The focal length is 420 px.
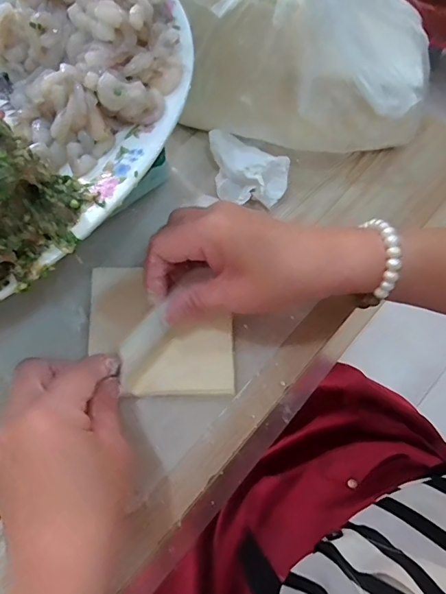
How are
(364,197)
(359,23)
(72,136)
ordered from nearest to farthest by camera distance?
(72,136)
(359,23)
(364,197)

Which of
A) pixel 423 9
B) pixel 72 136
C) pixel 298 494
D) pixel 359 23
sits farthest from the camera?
pixel 423 9

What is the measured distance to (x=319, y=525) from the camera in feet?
1.21

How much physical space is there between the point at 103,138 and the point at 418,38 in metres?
0.26

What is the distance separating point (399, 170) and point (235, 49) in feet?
0.58

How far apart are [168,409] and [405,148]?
0.978 feet

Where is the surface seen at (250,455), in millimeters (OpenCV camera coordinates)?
(18, 107, 285)

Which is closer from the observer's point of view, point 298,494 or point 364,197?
point 364,197

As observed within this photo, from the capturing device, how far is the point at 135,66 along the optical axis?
25.0 centimetres

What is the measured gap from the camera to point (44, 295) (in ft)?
1.02

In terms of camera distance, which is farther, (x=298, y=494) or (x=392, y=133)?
(x=298, y=494)

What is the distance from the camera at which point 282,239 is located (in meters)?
0.25

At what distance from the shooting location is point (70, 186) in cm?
23.2

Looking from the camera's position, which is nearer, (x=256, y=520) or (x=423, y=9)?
(x=256, y=520)

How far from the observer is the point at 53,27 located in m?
0.26

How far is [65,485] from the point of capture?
199 mm

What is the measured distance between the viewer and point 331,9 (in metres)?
0.27

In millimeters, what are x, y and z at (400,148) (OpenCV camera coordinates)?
(155, -130, 369)

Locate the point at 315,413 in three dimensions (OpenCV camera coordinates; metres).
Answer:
(0.110, 0.139, 0.501)

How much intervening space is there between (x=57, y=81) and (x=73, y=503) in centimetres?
23.0

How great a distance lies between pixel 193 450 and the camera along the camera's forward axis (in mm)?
282

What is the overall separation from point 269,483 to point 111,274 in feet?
0.98

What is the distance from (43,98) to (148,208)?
0.11m
